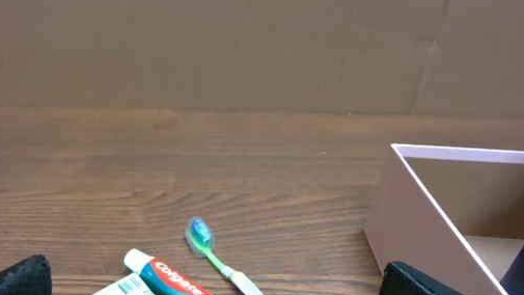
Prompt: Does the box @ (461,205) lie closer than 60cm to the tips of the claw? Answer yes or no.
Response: yes

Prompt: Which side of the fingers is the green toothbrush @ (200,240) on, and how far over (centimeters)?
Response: About 1.6cm left.

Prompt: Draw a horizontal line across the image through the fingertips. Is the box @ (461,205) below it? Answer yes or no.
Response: No.

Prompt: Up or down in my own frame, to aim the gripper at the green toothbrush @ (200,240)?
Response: The gripper should go down.

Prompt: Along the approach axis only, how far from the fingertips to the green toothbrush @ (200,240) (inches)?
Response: I'd say 7.1in.

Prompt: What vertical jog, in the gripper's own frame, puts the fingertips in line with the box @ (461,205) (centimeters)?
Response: Move the gripper 12.0cm down.

